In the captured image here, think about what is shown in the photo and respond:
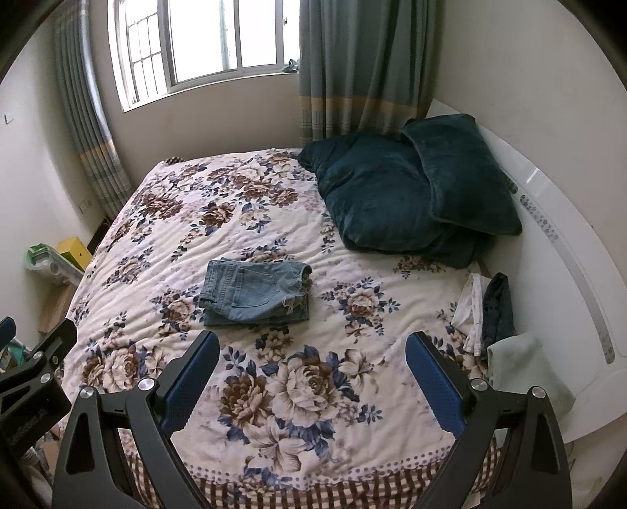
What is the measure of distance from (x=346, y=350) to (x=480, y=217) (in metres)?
0.633

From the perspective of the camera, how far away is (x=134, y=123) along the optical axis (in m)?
1.314

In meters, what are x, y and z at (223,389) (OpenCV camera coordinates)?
(-0.236, 0.329, 0.559)

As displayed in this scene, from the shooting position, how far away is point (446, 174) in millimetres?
733

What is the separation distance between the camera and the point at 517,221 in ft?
2.201

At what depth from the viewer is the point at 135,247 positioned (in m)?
0.895

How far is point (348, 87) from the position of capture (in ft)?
4.017

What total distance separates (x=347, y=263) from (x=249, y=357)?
0.453m

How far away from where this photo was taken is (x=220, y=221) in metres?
0.990

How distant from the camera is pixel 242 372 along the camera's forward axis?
0.599 metres

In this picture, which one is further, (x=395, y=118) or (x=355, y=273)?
(x=395, y=118)

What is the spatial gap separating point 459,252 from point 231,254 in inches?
33.67

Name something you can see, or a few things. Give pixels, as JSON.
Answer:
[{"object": "white headboard", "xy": [557, 243]}]

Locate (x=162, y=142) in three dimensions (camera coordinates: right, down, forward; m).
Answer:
(-1.199, -0.994, 1.506)

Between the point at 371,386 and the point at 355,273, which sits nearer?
the point at 371,386

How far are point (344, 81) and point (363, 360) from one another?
5.005 feet

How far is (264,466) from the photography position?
0.431m

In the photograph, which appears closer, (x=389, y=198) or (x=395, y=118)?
(x=389, y=198)
